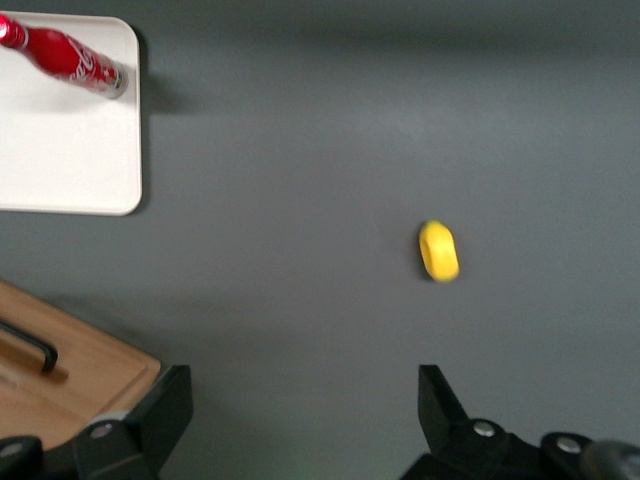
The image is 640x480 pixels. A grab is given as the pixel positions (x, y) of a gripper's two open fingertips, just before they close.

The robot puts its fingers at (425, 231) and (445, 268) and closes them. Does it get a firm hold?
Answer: No

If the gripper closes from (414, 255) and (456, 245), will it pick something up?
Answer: Yes

